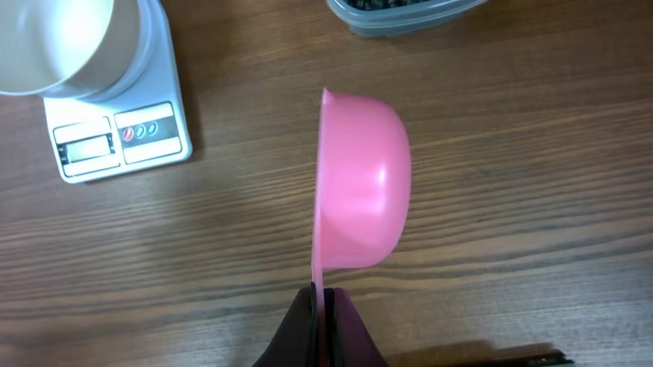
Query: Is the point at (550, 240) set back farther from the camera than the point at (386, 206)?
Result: yes
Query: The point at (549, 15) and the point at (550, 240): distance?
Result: ~224 mm
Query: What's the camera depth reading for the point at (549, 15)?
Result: ~328 mm
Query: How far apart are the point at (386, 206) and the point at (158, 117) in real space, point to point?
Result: ~325 mm
